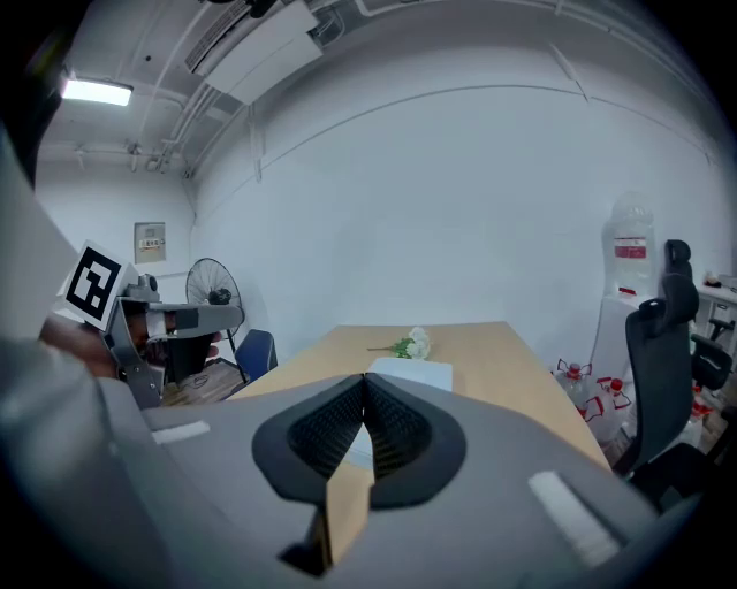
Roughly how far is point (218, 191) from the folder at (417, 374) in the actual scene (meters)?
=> Around 2.761 m, point to point.
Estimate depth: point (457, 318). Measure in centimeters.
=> Maybe 87.7 cm.
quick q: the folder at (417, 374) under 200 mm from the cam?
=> nope
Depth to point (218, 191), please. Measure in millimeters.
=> I'd estimate 1627 mm.
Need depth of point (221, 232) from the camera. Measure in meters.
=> About 1.659 m.
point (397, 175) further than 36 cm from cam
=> yep
